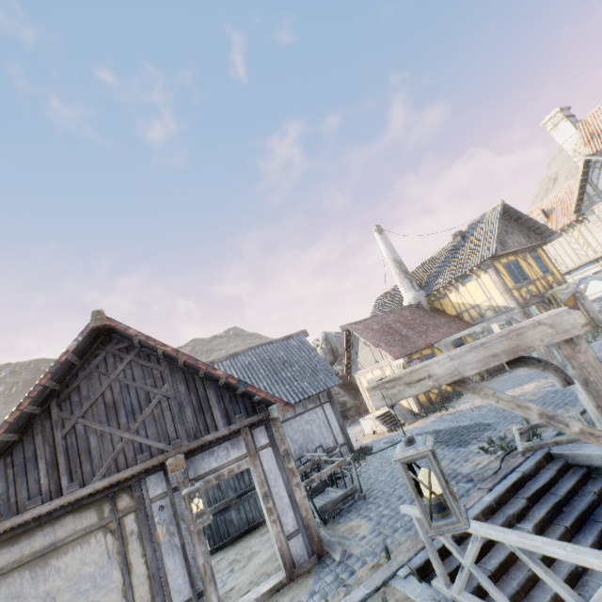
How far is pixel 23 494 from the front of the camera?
195 inches

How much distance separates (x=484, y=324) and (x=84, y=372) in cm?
1543

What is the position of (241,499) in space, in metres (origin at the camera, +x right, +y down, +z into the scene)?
(-1.88, 6.23, 9.47)

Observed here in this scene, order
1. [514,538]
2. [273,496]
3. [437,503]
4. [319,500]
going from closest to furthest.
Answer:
[437,503] < [514,538] < [273,496] < [319,500]

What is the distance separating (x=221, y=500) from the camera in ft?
30.7

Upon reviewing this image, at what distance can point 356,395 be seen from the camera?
22641 mm

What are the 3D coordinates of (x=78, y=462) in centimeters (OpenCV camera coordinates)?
(-395, 287, 535)

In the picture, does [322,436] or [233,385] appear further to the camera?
[322,436]

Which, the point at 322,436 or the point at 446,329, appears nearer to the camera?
the point at 322,436

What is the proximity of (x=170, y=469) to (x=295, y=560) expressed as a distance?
352 centimetres

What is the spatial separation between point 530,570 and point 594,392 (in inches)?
186

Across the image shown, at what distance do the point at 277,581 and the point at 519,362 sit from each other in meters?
6.45

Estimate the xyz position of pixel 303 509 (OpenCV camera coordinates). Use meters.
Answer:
(0.05, 4.46, 6.45)

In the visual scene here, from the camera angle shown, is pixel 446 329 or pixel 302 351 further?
pixel 446 329

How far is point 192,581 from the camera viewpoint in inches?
211

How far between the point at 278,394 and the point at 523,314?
13368 mm

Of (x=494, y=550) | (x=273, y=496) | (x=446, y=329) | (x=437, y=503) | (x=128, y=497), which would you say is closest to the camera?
(x=437, y=503)

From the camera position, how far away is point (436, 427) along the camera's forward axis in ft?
39.1

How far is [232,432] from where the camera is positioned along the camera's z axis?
21.5 ft

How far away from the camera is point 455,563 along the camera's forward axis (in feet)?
15.7

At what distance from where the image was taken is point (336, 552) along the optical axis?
600cm

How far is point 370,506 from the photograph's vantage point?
24.9 ft

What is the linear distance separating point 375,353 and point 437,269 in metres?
8.15
